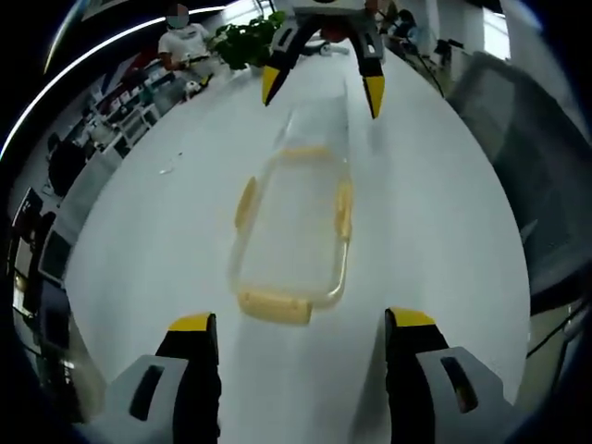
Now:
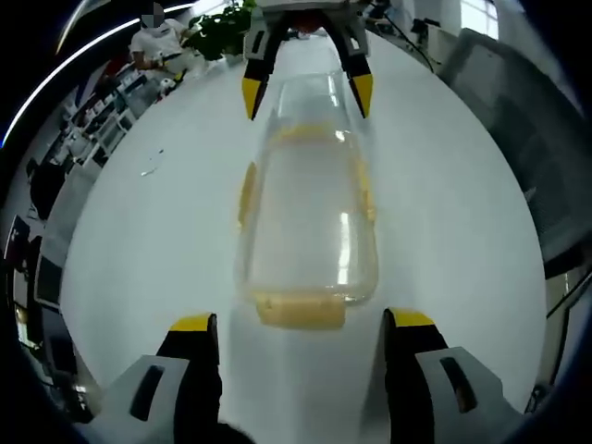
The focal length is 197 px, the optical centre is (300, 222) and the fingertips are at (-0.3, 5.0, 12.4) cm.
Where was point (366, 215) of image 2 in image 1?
[341, 232]
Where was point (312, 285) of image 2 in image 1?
[287, 286]
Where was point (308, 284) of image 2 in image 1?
[284, 284]
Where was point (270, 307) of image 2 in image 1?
[248, 299]
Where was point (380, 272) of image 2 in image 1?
[348, 281]
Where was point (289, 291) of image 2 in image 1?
[267, 289]
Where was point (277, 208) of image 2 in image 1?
[272, 218]
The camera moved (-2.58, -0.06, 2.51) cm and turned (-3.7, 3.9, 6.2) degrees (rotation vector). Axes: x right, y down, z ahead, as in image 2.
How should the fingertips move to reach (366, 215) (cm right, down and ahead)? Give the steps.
Match in image 1: (341, 232)
Lens distortion: small
With the camera's turn undone = (341, 232) rotated by (3.7, -3.9, -6.2) degrees = (327, 216)
Shift in x = 327 - 366 = -39 px
Pixels from centre = 327 - 300 = 27 px
Depth = (focal length × move right - pixels from centre × move ahead) / shift = (197 × (-2.58) - 27 × 2.51) / (-39) = (-508.26 - 67.77) / (-39) = -576.03 / (-39) = 14.8 cm
Right of the camera ≈ 5.1 cm
Down from the camera ≈ -0.6 cm
Offset = (right, down, depth) - fingertips = (5.1, -0.6, 14.8) - (-0.3, 5.0, 12.4) = (5.4, -5.6, 2.4) cm
Is that point where the fingertips would close? no
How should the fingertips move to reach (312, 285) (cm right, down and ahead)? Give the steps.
Match in image 1: (287, 286)
Lens distortion: small
With the camera's turn undone = (287, 286) rotated by (3.7, -3.9, -6.2) degrees = (280, 274)
Shift in x = 280 - 312 = -32 px
Pixels from centre = 280 - 300 = -20 px
Depth = (focal length × move right - pixels from centre × move ahead) / shift = (197 × (-2.58) - (-20) × 2.51) / (-32) = (-508.26 - (-50.2)) / (-32) = -458.06 / (-32) = 14.3 cm
Right of the camera = (x - centre x) × depth / focal length = (312 - 300) × 14.3 / 197 = 0.9 cm
Down from the camera = (y - centre y) × depth / focal length = (285 - 222) × 14.3 / 197 = 4.6 cm
Offset = (right, down, depth) - fingertips = (0.9, 4.6, 14.3) - (-0.3, 5.0, 12.4) = (1.2, -0.4, 1.9) cm
Is that point where the fingertips would close? no
